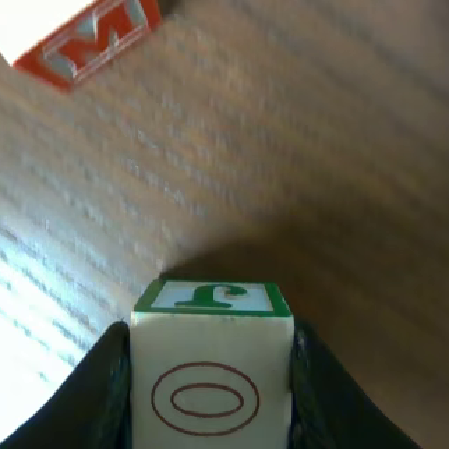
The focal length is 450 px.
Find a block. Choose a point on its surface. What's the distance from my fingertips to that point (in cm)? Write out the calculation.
Where the fingertips would meet: at (202, 362), depth ≈ 9.5 cm
Block: at (212, 328), depth ≈ 8.0 cm
Ahead = object depth − fingertip depth = 8.0 − 9.5 = -1.5 cm
Right of the fingertips ≈ 0.2 cm
Down from the fingertips ≈ -1.1 cm
Straight-line distance = √(ahead² + right² + down²) = √((-1.5)² + 0.2² + (-1.1)²) = 1.9 cm
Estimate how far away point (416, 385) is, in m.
0.112
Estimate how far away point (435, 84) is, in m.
0.109
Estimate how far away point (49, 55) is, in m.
0.090
